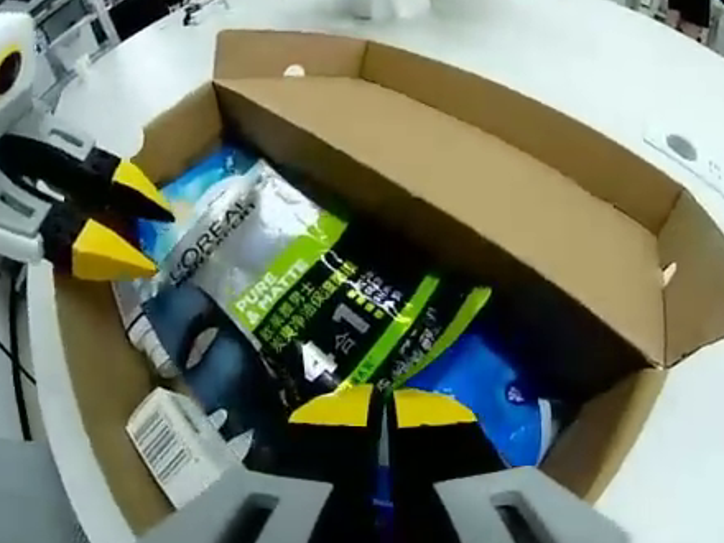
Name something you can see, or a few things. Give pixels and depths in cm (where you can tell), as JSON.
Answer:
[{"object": "small white carton", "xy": [167, 440], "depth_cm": 10.9}, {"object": "blue packet", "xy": [504, 384], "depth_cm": 11.7}, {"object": "round cable port", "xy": [683, 147]}, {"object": "open cardboard shoe box", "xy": [512, 203], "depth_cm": 13.4}]

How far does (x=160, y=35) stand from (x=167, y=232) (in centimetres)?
99.5

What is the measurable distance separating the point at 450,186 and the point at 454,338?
0.191 feet

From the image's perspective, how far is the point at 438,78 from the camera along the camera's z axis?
0.244 m

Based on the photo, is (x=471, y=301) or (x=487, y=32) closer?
(x=471, y=301)

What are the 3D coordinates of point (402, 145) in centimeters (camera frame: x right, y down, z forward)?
(1.9, -6.0, 15.8)

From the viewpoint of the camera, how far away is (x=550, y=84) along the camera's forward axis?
0.944ft

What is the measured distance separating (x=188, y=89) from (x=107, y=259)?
402 millimetres

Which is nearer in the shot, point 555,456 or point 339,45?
point 555,456

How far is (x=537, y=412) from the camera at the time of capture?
111 mm

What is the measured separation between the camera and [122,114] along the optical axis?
0.436m

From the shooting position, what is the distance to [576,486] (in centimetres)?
6.7

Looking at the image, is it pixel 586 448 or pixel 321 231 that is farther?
pixel 321 231

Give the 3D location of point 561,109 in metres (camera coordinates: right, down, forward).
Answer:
(0.190, -0.151, 0.264)

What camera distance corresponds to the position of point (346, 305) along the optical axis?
0.145m

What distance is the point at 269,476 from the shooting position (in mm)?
63

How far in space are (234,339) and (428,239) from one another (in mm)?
97

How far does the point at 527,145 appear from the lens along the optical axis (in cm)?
21.6
